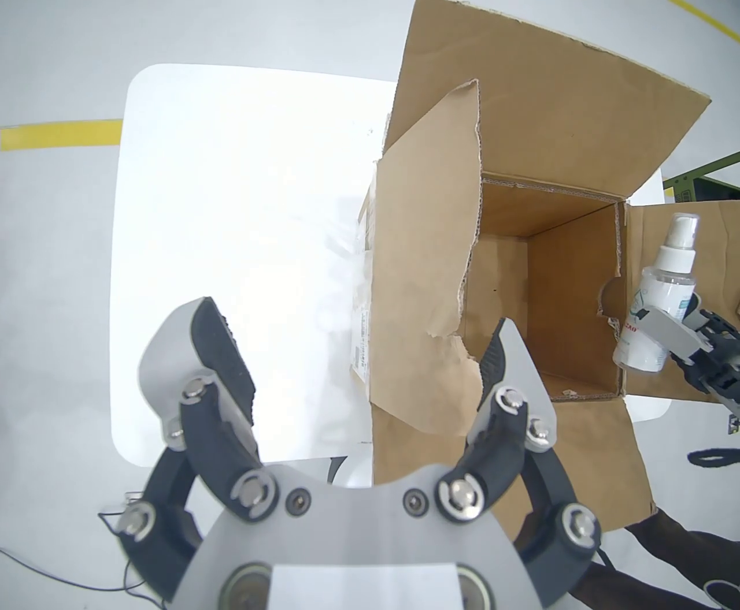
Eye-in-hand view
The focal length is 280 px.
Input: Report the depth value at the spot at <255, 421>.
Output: ~0.390 m
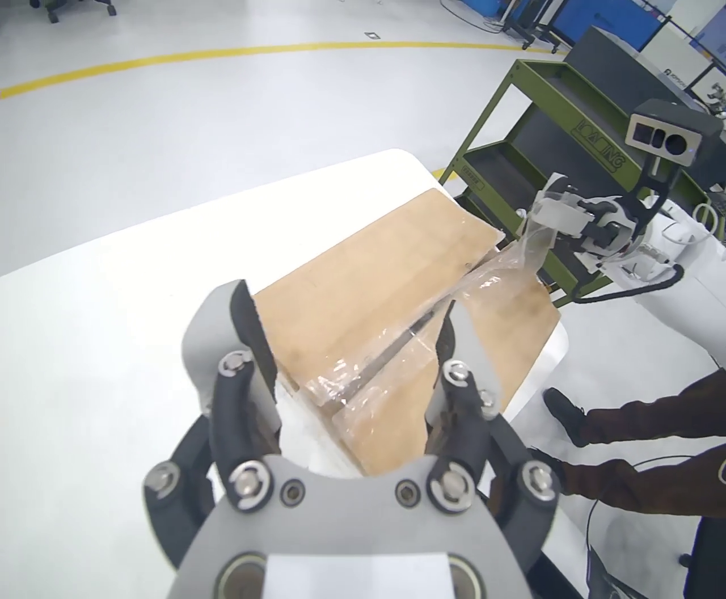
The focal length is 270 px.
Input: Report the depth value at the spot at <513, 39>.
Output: ~3.329 m
